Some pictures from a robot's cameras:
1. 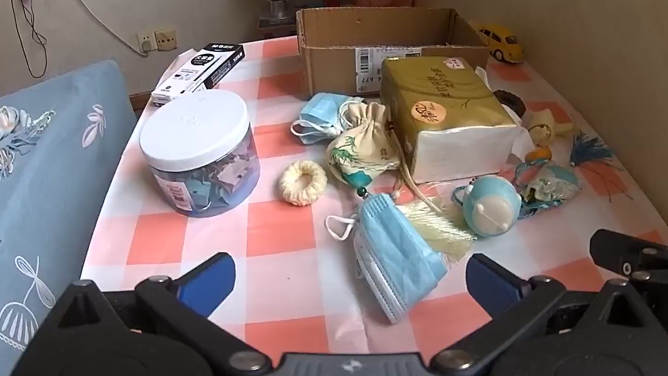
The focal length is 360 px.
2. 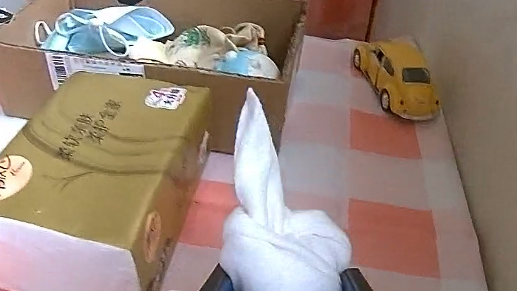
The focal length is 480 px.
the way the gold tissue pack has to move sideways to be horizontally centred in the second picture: right.
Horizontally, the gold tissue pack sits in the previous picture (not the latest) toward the right.
